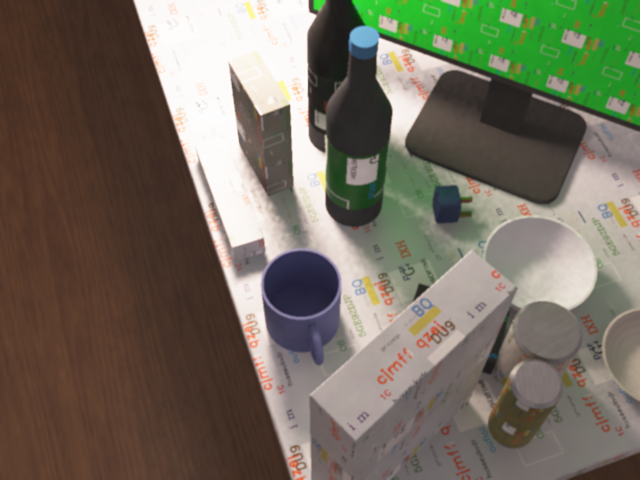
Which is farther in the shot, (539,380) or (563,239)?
(563,239)

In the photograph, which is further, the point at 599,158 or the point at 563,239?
the point at 599,158

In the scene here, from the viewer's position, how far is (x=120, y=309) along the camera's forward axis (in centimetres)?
185.7

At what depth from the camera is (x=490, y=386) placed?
97.1 cm

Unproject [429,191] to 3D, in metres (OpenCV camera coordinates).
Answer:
(0.146, -0.065, 1.116)

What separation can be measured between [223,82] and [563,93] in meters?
0.480

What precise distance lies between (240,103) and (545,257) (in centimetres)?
43.0

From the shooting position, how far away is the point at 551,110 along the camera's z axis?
1177mm

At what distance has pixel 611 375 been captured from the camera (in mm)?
949

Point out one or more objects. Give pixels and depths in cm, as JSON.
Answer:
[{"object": "mug", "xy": [302, 295], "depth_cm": 102.8}, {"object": "monitor", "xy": [519, 64], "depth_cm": 103.5}]

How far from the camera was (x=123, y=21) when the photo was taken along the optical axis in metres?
2.325

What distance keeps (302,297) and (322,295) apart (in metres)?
0.025

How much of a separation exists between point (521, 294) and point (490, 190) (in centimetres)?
16.0

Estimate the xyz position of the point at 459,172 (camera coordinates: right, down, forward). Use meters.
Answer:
(0.188, -0.091, 1.125)

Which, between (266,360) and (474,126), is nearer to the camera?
(266,360)

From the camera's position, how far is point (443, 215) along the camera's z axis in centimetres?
106.4

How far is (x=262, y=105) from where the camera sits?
3.203ft

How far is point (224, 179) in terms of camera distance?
3.548 feet
